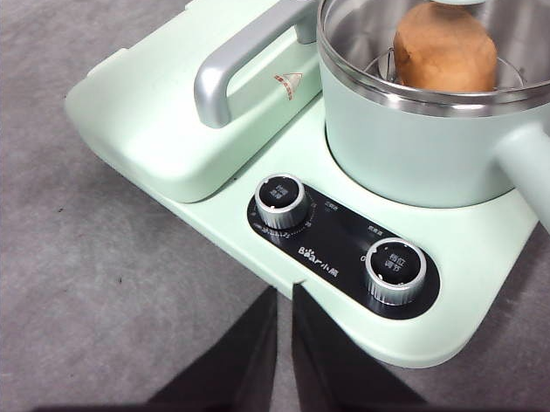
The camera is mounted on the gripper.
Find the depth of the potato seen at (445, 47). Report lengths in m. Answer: about 0.217 m
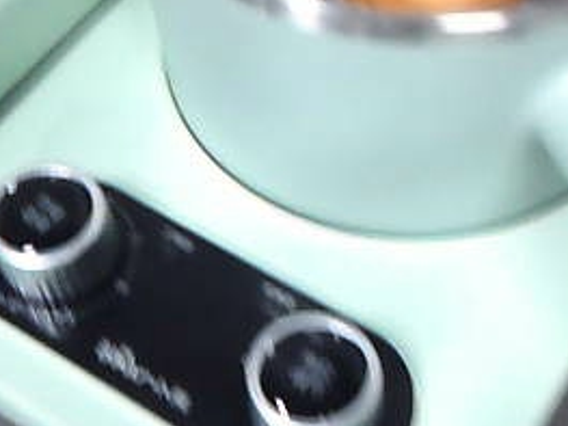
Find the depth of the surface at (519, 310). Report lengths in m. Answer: about 0.263 m
